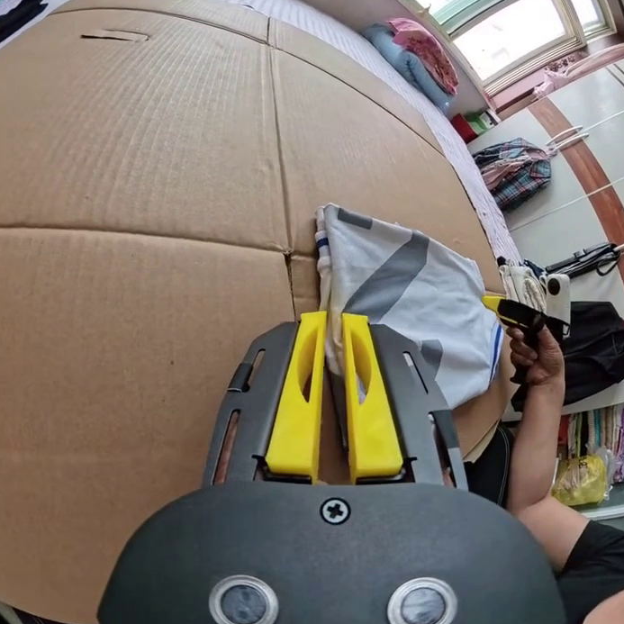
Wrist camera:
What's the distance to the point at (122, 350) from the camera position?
Approx. 14.2 cm
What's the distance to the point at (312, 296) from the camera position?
Approx. 24.7 cm
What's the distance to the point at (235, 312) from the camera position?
Approx. 19.8 cm
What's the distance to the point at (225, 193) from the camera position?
Approx. 22.3 cm
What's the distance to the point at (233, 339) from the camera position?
Approx. 19.1 cm
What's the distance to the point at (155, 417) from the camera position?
Approx. 14.2 cm
